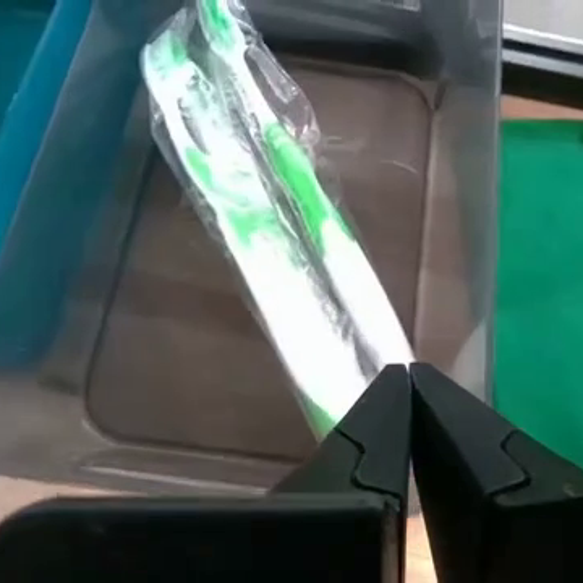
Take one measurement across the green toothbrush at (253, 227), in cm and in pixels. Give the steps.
Actual size: about 1.9 cm
Endpoints: (225, 242), (278, 215)
Size in the image = sqrt((278 - 225)^2 + (242 - 215)^2) = 59 px
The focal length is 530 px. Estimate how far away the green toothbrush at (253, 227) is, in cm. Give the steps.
Depth = focal length * actual size / size in the image = 530 * 1.9 / 59 = 17.1 cm
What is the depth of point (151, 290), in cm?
20.1
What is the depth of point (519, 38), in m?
0.232
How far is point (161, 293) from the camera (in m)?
0.201
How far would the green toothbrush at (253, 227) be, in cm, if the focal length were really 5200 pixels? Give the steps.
Depth = focal length * actual size / size in the image = 5200 * 1.9 / 59 = 167.5 cm
